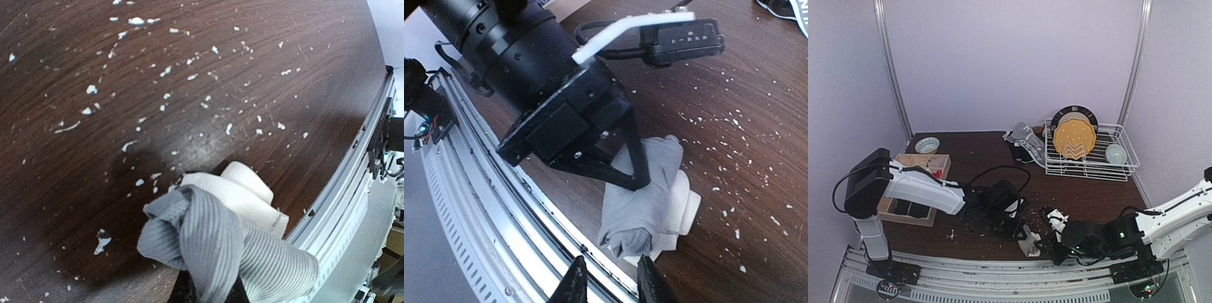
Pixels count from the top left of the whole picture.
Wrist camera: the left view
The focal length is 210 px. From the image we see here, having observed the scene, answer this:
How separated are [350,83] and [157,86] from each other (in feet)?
0.757

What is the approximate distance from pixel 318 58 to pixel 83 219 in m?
0.215

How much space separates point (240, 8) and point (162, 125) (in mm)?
93

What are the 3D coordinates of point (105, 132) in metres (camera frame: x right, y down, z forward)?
(-0.045, -0.011, 0.085)

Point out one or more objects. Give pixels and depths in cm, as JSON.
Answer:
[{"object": "underwear", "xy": [215, 246], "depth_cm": 6.4}, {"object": "white waistband", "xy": [240, 190], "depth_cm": 10.8}]

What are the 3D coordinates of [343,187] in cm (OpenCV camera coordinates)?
(16.0, 3.6, 21.6)

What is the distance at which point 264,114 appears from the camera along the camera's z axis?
0.133 meters

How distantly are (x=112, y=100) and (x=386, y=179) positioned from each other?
50.4 cm

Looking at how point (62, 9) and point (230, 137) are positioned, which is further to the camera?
point (230, 137)

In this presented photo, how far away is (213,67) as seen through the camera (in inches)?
4.30

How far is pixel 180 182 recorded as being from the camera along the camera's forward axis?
10.8 cm

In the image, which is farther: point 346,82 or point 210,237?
point 346,82

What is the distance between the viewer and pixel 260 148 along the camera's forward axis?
135mm

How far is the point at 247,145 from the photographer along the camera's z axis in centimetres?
12.8

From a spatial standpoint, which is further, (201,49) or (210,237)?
(201,49)

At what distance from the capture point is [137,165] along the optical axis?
0.095 m

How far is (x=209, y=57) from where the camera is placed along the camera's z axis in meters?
0.107

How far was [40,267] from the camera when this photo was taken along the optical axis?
0.237 feet
